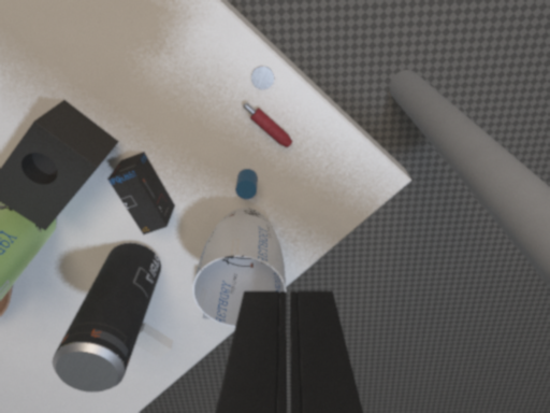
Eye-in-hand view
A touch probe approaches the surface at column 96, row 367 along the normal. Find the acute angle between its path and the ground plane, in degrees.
90
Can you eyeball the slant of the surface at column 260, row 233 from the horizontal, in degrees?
85
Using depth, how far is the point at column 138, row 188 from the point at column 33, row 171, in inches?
3
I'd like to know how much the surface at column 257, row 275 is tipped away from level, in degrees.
80
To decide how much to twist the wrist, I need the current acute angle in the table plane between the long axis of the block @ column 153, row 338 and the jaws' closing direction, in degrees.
47
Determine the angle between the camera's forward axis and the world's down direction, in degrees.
30
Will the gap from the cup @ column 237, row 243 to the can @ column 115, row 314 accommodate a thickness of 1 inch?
yes
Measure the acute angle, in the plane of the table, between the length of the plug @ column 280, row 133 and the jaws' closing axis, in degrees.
44
